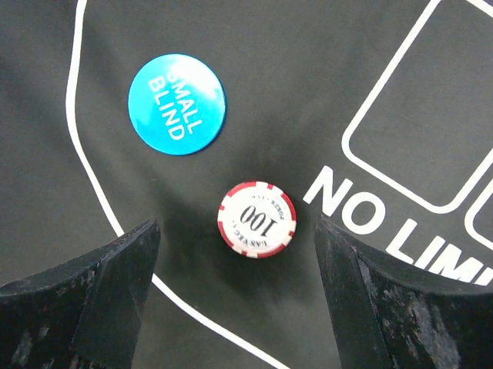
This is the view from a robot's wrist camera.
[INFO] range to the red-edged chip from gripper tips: 0.5 in.
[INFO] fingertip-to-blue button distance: 2.8 in.
